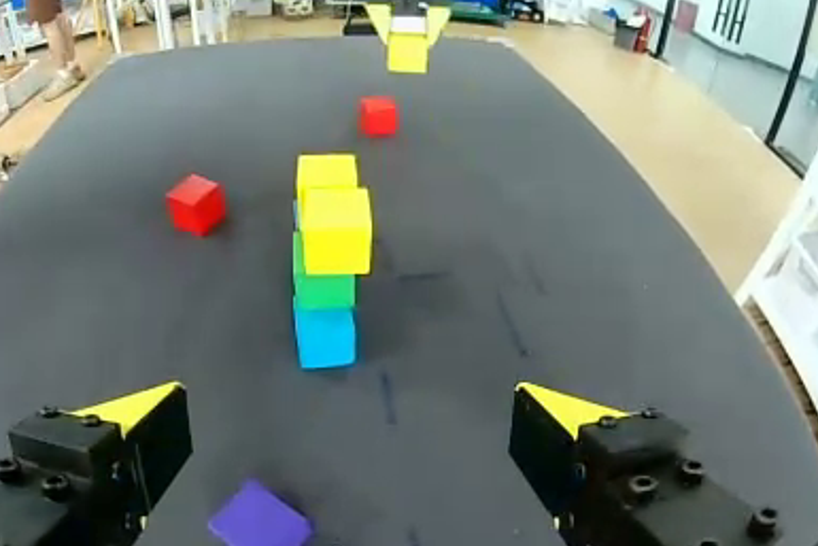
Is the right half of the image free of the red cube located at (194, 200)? Yes
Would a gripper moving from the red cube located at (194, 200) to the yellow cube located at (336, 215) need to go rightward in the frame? Yes
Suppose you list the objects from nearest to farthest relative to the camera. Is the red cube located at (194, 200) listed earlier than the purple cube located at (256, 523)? No
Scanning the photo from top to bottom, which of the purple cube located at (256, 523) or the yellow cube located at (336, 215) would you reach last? The purple cube
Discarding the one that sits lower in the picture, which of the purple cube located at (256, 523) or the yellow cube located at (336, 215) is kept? The yellow cube
